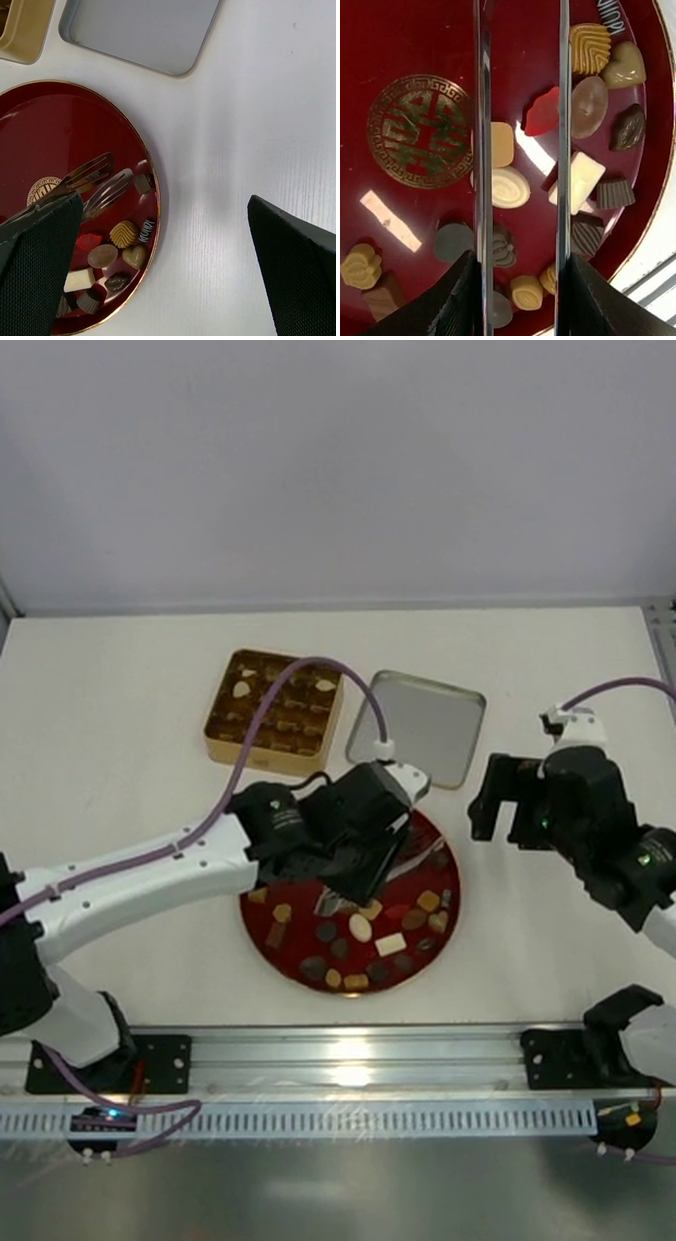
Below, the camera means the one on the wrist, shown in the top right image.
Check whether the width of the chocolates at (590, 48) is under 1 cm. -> no
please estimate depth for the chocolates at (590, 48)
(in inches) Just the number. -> 9.5
